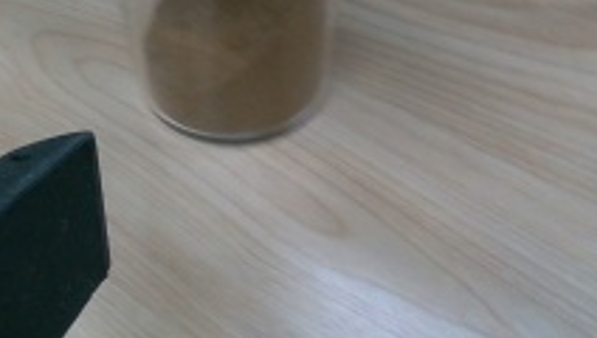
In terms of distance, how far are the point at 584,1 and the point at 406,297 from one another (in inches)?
5.64

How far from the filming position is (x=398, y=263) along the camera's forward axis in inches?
5.75

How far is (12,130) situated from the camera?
170mm

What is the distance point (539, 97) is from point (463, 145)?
3.4 cm

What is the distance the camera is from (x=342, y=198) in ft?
0.517

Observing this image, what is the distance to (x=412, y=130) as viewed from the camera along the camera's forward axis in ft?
0.566

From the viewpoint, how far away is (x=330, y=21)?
0.164 metres

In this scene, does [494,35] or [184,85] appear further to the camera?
[494,35]

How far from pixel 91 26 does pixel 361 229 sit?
11.2 cm

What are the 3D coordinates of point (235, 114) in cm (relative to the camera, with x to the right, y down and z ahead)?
(-1.6, -1.4, 15.9)

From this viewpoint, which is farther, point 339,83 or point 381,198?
point 339,83

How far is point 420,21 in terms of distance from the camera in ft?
0.676

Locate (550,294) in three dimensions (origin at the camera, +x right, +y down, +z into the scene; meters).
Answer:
(0.059, 0.029, 0.141)

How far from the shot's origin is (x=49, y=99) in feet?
0.583

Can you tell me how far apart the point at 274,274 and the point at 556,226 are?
0.072m

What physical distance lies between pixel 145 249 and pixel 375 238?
0.054 meters

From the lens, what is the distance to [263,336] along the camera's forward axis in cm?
13.4

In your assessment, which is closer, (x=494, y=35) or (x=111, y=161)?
(x=111, y=161)

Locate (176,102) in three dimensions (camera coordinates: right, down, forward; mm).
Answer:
(-31, -17, 161)

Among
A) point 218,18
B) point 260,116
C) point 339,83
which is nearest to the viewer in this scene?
point 218,18

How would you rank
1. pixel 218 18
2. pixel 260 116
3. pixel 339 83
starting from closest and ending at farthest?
pixel 218 18 → pixel 260 116 → pixel 339 83

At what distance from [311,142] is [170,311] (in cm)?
5.8

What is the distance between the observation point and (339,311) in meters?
0.138
